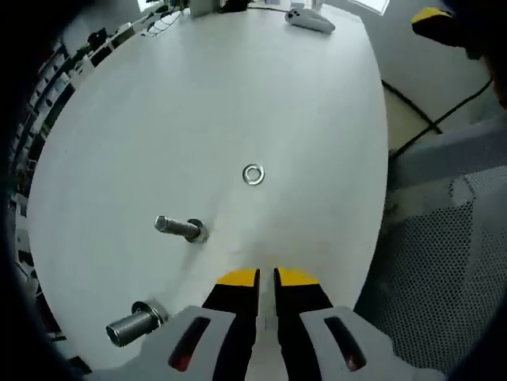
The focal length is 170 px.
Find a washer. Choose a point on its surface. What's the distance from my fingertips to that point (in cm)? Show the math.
Where the fingertips would meet: at (260, 259), depth ≈ 12.4 cm
Washer: at (253, 175), depth ≈ 15.2 cm
Forward = object depth − fingertip depth = 15.2 − 12.4 = 2.8 cm
Right of the fingertips ≈ -0.7 cm
Down from the fingertips ≈ -6.8 cm
Total distance = √(forward² + right² + down²) = √(2.8² + (-0.7)² + (-6.8)²) = 7.4 cm
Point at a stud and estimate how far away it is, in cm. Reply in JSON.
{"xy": [181, 228], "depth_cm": 9.6}
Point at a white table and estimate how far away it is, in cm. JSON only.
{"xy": [158, 119], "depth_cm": 17.0}
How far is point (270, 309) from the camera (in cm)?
12.0
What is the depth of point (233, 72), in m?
0.195
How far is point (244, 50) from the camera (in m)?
0.217
